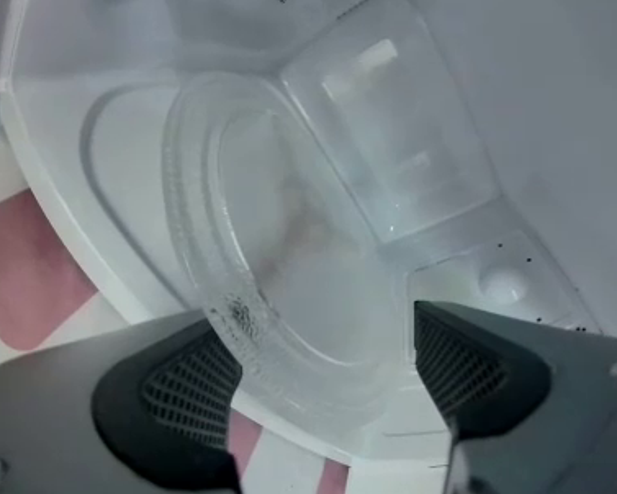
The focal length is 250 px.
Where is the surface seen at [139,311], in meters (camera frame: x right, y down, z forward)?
(-0.073, 0.031, 0.100)

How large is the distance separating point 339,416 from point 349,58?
0.320 metres

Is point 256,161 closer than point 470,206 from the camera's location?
Yes

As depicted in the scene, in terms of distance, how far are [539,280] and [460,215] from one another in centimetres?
13.9

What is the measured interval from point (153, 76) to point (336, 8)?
0.629 ft

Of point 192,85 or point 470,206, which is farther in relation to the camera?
point 470,206

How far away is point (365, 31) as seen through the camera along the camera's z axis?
19.1cm

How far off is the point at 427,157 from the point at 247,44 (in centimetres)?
22.6

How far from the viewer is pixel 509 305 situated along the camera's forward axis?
15.8cm

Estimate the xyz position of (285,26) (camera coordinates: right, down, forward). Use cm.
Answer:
(-2.7, -20.6, 17.7)

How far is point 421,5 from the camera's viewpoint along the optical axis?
0.478 ft

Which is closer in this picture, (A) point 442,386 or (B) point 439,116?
(A) point 442,386

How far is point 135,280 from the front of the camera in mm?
94

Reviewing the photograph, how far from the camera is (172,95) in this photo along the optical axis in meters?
0.128

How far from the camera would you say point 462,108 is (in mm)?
206

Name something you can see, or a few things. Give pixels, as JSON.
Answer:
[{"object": "clear glass turntable plate", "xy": [290, 249]}]

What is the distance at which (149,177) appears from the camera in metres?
0.108

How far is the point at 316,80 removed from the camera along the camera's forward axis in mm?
240
